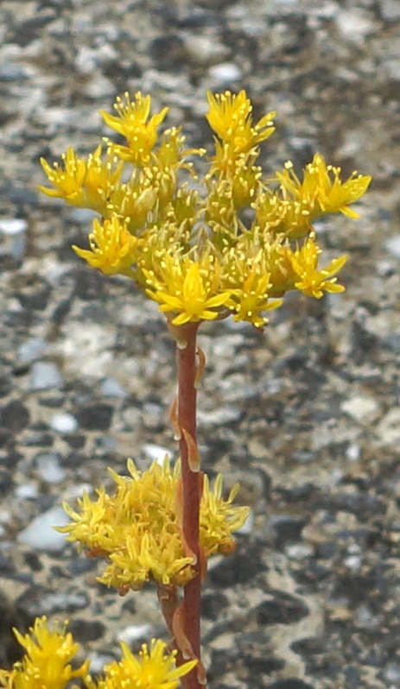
the flower cluster seen at [209, 223]–the pebble seen at [46, 531] distance: 16 cm
the pebble seen at [46, 531] observed depth: 38 cm
line length point [14, 85] to the yellow flower seen at [149, 527]: 30 cm
point [50, 344] to point [27, 253] dist: 4 cm
point [330, 75]-the yellow flower seen at [149, 527] closer to camera: the yellow flower seen at [149, 527]
farther from camera (the flower cluster seen at [209, 223] vs point [50, 344]): point [50, 344]
depth to point [14, 85]: 53 cm
